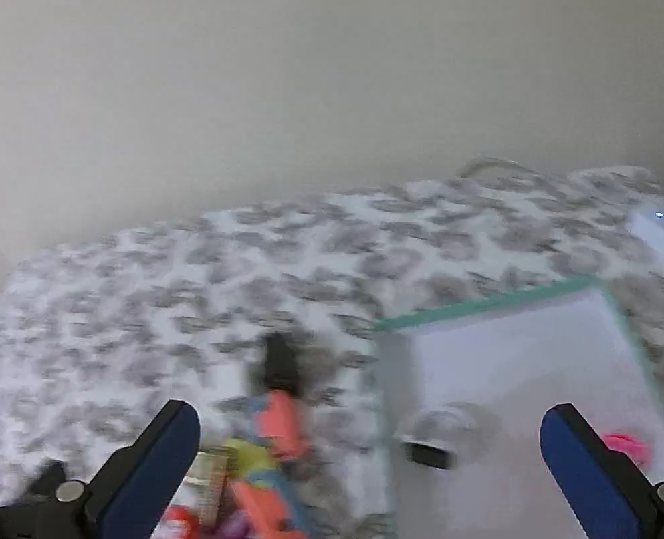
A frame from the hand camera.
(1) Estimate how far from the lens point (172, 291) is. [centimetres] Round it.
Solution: Approx. 52 centimetres.
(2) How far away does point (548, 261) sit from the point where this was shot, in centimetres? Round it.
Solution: Approx. 39 centimetres.
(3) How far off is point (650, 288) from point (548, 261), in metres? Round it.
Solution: Approx. 0.12 metres.
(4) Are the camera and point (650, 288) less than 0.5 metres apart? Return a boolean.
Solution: True
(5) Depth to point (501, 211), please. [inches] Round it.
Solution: Approx. 18 inches.
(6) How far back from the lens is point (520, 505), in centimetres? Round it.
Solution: Approx. 24 centimetres.
